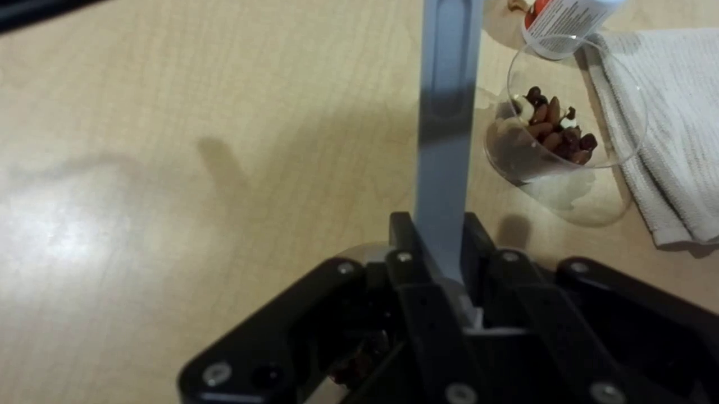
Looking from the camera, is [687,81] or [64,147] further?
[687,81]

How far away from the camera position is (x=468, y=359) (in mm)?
77

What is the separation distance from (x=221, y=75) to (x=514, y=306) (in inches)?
9.78

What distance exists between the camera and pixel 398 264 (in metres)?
0.125

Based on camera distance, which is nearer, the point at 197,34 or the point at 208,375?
the point at 208,375

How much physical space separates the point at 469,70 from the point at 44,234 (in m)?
0.243

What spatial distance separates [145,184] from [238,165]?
0.056m

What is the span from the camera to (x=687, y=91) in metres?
0.328

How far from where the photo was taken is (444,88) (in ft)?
0.461

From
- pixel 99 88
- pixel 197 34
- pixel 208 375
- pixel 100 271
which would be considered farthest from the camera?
pixel 197 34

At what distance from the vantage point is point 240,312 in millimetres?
236

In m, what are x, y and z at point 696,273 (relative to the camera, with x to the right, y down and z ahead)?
(0.238, 0.050, 0.293)

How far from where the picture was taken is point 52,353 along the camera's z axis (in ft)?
0.708

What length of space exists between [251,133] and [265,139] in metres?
0.010

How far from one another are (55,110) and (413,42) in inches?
9.69

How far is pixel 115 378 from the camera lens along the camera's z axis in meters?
0.217

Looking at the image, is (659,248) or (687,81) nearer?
(659,248)

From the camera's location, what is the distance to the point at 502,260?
5.04 inches

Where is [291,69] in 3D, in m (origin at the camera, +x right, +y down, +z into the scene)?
(-0.049, -0.095, 0.291)

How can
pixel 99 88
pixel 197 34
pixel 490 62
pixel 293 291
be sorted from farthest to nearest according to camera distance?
pixel 490 62 → pixel 197 34 → pixel 99 88 → pixel 293 291

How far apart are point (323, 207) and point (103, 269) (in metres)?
0.130

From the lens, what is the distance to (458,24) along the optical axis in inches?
5.28

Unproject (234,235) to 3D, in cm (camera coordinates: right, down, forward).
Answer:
(-7.7, 1.9, 24.9)
